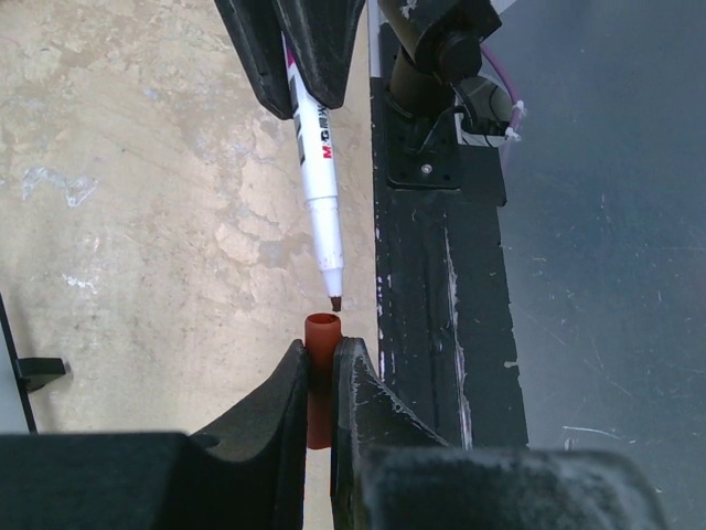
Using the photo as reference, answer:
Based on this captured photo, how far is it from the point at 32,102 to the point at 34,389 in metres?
0.254

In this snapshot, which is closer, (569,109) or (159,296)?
(159,296)

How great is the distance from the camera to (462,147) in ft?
1.488

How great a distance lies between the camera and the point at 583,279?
1.361 feet

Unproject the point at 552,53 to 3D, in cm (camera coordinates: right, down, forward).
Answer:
(22.2, -23.5, 52.4)

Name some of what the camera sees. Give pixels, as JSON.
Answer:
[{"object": "red marker cap", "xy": [320, 364]}]

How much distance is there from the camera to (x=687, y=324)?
0.413 m

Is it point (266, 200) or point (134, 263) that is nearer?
point (134, 263)

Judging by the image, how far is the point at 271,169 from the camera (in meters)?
0.422

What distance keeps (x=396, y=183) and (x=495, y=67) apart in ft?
0.620

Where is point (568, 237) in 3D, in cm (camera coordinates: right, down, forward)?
(19.7, -2.5, 43.0)

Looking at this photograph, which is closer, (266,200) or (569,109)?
(266,200)

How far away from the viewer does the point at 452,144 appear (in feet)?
1.466

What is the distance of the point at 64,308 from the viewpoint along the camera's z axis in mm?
349

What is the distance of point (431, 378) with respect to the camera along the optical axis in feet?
1.194

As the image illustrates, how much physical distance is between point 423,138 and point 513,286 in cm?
15.7

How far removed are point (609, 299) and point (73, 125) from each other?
1.614 feet

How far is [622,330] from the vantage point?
40.1 centimetres
